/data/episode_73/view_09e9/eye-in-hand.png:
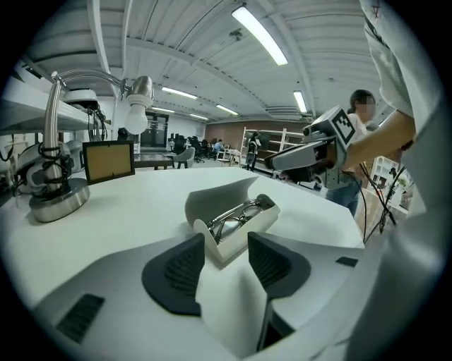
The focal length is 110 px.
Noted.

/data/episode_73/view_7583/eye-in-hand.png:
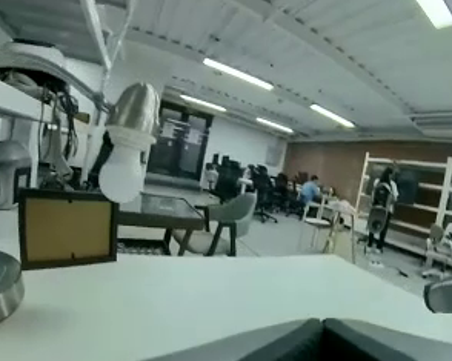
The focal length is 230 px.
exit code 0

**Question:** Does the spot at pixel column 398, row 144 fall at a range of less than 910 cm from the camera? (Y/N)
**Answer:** Y.

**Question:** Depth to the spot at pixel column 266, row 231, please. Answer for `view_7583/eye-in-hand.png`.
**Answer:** Around 387 cm.

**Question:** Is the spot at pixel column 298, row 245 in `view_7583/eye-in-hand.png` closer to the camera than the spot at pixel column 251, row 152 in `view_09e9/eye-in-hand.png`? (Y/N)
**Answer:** Y.

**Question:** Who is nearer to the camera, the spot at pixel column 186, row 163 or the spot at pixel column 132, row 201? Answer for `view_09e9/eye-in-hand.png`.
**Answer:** The spot at pixel column 132, row 201.

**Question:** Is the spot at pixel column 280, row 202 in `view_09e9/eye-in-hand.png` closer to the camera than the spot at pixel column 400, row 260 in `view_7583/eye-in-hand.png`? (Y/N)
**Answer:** Y.

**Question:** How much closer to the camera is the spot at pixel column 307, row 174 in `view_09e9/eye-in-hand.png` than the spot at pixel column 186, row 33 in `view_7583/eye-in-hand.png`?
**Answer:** 343 cm.

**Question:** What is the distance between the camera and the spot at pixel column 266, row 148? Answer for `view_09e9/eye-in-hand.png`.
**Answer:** Around 414 cm.

